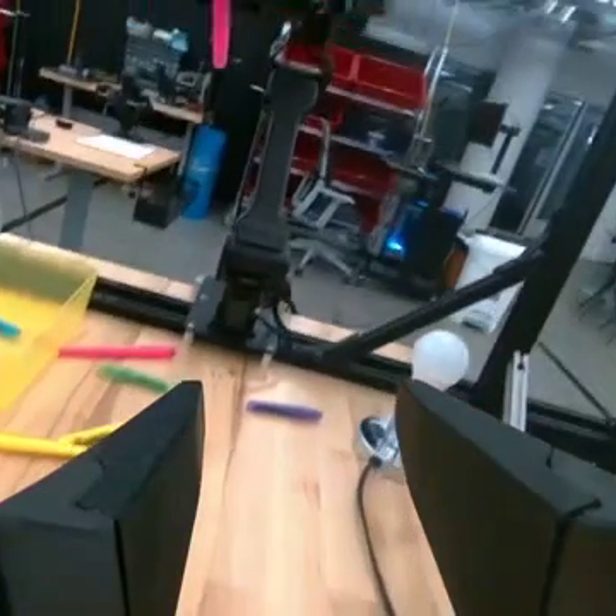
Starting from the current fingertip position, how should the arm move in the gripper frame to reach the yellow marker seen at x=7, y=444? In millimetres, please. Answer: left by 218, down by 205 and forward by 299
